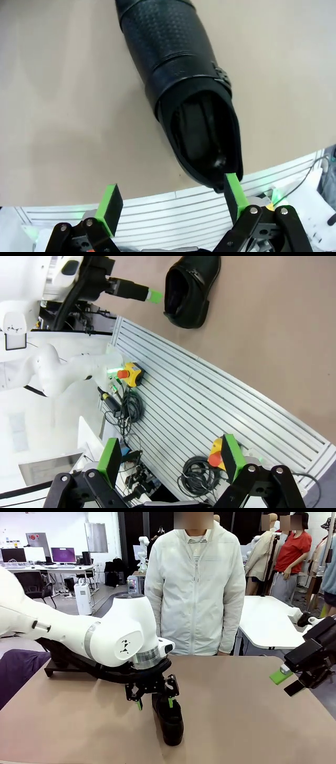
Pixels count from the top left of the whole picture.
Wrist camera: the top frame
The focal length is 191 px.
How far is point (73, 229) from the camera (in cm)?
9.2
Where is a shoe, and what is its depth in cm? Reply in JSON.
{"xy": [175, 78], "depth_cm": 14.1}
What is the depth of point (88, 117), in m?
0.231
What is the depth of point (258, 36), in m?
0.224
